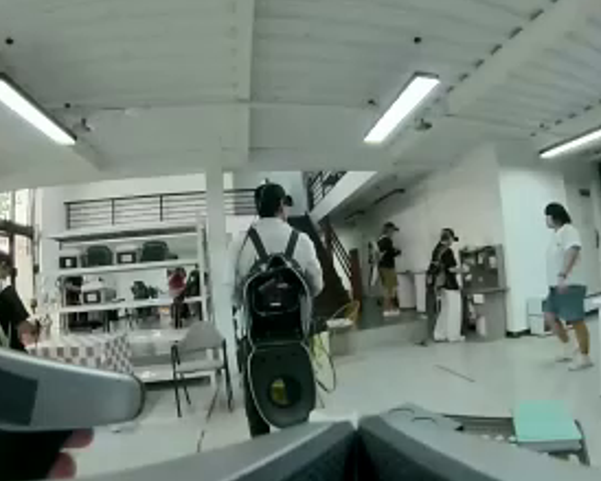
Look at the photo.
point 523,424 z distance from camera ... 71.5 cm
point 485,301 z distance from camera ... 392.1 cm
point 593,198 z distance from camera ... 420.5 cm
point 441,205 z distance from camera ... 527.4 cm
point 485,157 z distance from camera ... 426.8 cm
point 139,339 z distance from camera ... 352.8 cm
